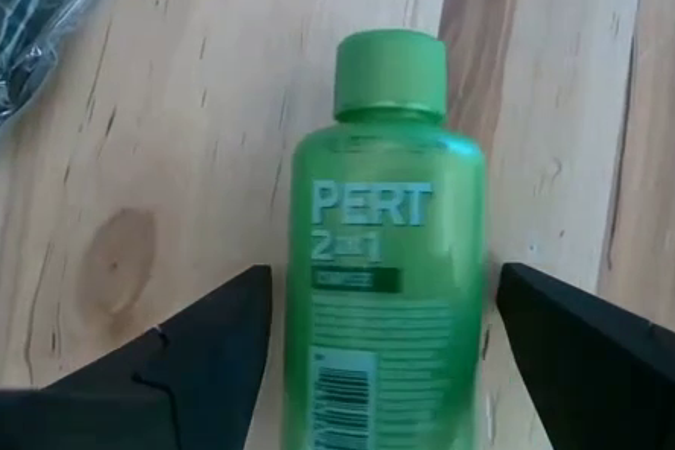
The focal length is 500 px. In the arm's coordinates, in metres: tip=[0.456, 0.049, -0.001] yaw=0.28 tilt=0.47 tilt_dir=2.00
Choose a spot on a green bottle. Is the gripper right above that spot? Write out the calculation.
Green bottle: at (388, 174)
Where the gripper would land: (396, 279)
Error right in the picture ~ -0.002 m
Error up in the picture ~ 0.019 m
Picture right, in the arm's axes = (cos(yaw), sin(yaw)) = (cos(0.28), sin(0.28)) = (0.961, 0.276)
Picture up, in the arm's axes = (-sin(yaw), cos(yaw)) = (-0.276, 0.961)
Move = error right * picture right + error up * picture up = -0.002 * (0.961, 0.276) + 0.019 * (-0.276, 0.961) = (-0.007, 0.018) m
Goal = tip + move = (0.456, 0.049) + (-0.007, 0.018) = (0.449, 0.067) m
Length of the move = sqrt((-0.007)**2 + 0.018**2) = 0.019 m
Lined up (within 0.02 m)? 0.019 < 0.02, so yes
